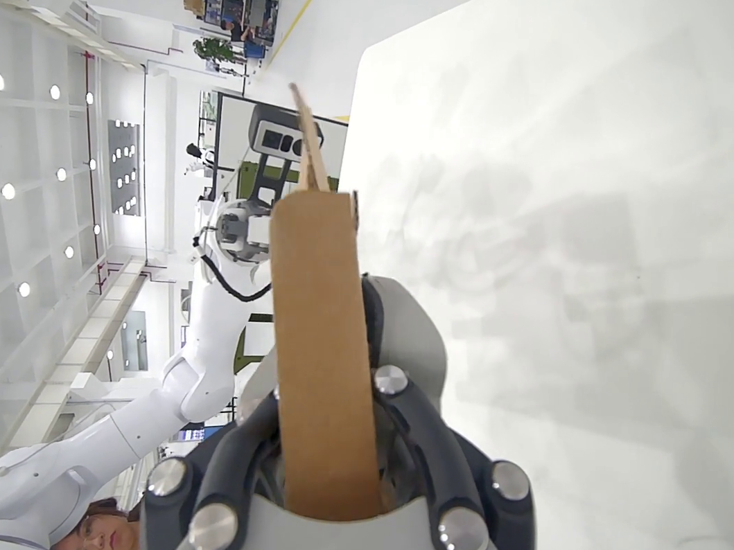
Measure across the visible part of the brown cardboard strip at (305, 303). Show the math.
True size ≈ 2.3 cm
Edge pixels: (274, 307), (362, 298)
Apparent size = sqrt((362 - 274)^2 + (307 - 298)^2) = 88 px
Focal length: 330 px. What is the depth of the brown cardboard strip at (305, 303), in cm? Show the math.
Depth = focal length * true size / apparent size = 330 * 2.3 / 88 = 8.6 cm
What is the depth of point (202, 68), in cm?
539.7
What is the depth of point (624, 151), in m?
0.188
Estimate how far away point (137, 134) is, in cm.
542.1
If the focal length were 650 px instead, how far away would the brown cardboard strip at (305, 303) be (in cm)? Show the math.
Depth = focal length * true size / apparent size = 650 * 2.3 / 88 = 17.0 cm
